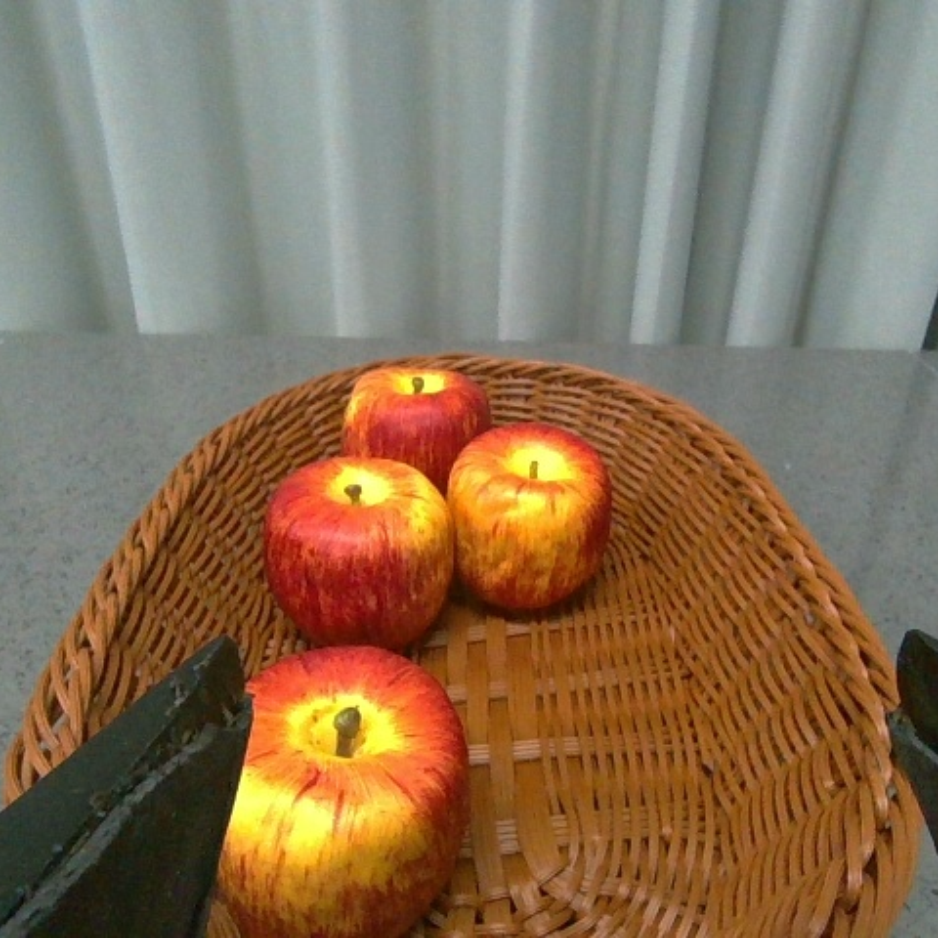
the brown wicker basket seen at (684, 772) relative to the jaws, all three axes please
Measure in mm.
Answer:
56 mm right, 139 mm down and 93 mm forward, gripper frame.
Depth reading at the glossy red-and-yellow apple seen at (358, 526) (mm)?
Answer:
Approximately 265 mm.
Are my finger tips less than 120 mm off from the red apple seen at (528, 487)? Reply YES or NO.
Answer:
NO
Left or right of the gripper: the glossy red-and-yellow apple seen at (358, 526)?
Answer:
Should be left.
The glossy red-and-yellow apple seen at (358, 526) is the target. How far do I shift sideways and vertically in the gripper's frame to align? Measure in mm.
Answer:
In the gripper's own frame, pointing the fingers straight at the glossy red-and-yellow apple seen at (358, 526) calls for a shift of 52 mm left and 77 mm down.
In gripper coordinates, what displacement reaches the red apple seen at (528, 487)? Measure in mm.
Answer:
Using the gripper's own axes, the move from the fingertips to the red apple seen at (528, 487) is 8 mm right, 79 mm down and 174 mm forward.
